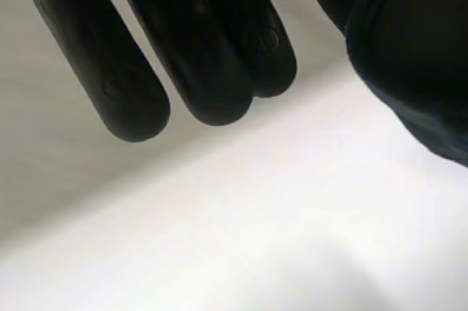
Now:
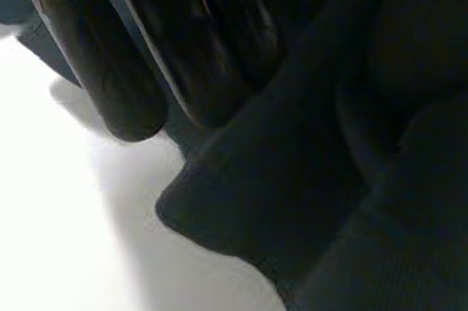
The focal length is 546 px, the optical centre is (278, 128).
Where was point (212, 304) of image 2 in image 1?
out of view
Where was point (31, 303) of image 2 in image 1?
out of view
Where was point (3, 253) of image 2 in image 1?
out of view
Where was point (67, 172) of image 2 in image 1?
out of view
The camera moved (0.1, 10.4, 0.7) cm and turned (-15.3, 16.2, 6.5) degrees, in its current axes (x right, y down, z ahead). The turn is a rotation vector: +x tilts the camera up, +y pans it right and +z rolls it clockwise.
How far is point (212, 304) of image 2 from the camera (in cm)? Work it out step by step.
Match in image 1: out of view, so can't triangulate
Depth by eye: about 26.5 cm
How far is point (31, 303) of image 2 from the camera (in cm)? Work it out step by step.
Match in image 1: out of view, so can't triangulate
Depth by eye: about 28.3 cm
